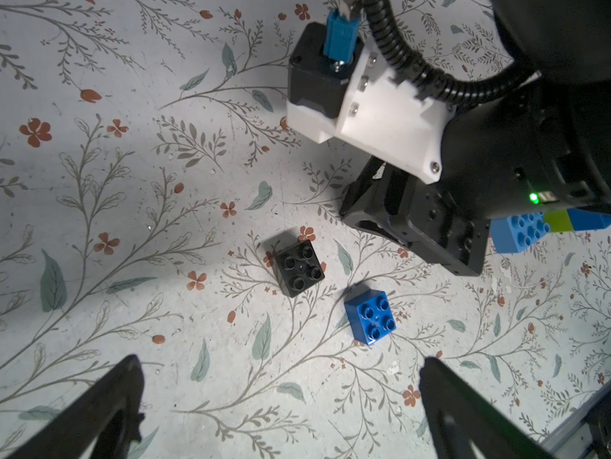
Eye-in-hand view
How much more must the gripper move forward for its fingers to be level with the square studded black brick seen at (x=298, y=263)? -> 4.1in
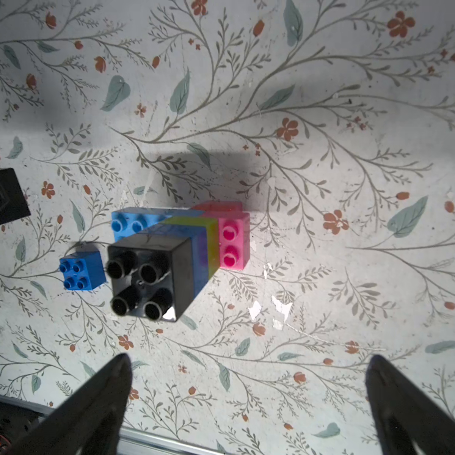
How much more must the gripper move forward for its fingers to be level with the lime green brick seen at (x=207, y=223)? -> 2.8in
